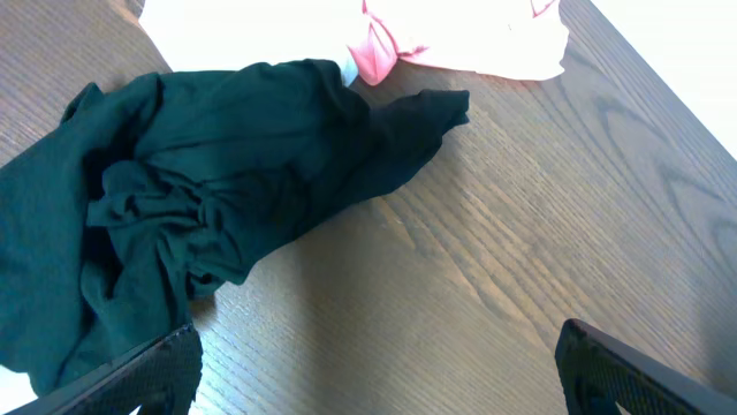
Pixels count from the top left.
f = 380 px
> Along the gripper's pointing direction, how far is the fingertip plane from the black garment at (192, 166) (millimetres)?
116 millimetres
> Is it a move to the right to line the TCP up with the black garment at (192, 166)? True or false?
False
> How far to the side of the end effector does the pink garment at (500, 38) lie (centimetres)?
Right 11.6 centimetres
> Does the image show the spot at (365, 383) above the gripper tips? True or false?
False
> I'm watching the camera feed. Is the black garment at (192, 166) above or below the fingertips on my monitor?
Above
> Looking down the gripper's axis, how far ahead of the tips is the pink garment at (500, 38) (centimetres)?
29.8 centimetres
